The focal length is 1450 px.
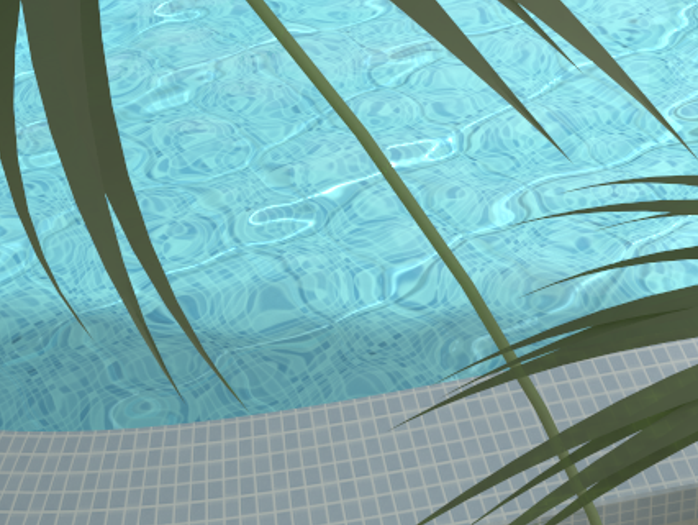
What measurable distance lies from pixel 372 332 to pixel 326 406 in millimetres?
684

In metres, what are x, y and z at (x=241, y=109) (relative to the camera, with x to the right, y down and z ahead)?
(-0.30, -0.42, 4.05)

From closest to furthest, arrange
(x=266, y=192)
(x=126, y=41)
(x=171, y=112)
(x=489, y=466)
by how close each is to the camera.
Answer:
(x=489, y=466)
(x=266, y=192)
(x=171, y=112)
(x=126, y=41)

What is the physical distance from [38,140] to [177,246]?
2.32ft

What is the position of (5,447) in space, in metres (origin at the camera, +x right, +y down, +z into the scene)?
(-0.61, 0.33, 2.56)

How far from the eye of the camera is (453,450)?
8.01 feet

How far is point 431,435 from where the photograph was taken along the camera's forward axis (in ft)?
8.12

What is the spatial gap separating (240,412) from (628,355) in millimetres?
884

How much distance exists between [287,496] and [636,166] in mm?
1603

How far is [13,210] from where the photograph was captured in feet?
12.3

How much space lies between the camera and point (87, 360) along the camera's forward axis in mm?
3256

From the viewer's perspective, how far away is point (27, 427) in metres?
3.10

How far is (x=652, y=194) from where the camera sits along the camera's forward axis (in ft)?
11.6

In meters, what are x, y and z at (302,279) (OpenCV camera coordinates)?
(-0.11, 0.04, 3.41)

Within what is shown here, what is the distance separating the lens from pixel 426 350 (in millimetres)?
3166

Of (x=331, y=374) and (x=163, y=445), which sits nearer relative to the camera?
(x=163, y=445)

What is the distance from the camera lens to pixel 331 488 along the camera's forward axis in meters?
2.40

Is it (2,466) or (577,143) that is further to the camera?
(577,143)

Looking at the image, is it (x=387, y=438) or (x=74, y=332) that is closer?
(x=387, y=438)

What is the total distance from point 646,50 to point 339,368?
1.48 meters

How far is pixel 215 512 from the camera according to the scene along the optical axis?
238cm

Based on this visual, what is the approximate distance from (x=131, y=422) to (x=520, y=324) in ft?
2.87

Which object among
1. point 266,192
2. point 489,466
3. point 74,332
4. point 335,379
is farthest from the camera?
point 266,192
